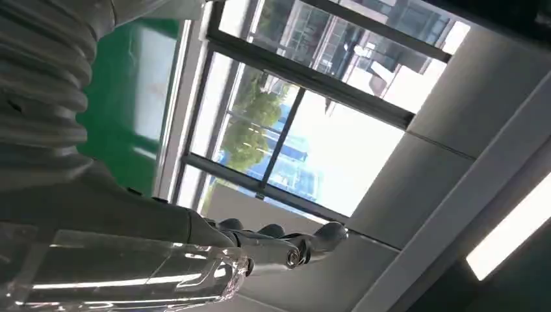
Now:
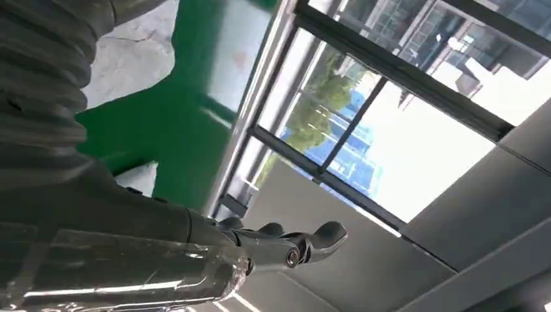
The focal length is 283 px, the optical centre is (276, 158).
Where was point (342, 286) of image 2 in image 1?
[306, 294]
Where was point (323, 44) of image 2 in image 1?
[242, 65]
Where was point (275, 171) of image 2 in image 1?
[216, 195]
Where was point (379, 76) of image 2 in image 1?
[298, 88]
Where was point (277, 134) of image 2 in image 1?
[214, 158]
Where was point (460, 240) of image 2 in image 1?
[398, 223]
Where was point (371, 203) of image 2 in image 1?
[319, 208]
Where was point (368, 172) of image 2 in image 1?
[311, 179]
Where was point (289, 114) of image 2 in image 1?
[222, 136]
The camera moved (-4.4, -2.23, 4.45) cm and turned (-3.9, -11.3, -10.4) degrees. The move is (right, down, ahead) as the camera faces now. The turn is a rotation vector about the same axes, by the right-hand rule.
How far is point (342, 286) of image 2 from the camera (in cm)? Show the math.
Same point in image 1: (306, 294)
Lens distortion: small
With the camera's turn undone = (306, 294) rotated by (3.9, 11.3, 10.4) degrees = (338, 283)
Disparity in x = 338 - 342 = -4 px, too small to triangulate
Depth by eye: about 369.7 cm
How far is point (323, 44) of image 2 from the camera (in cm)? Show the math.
Same point in image 1: (242, 65)
Lens distortion: small
With the camera's turn undone = (242, 65) rotated by (3.9, 11.3, 10.4) degrees = (317, 43)
Disparity in x = 317 - 323 = -6 px, too small to triangulate
Depth by eye: about 285.9 cm
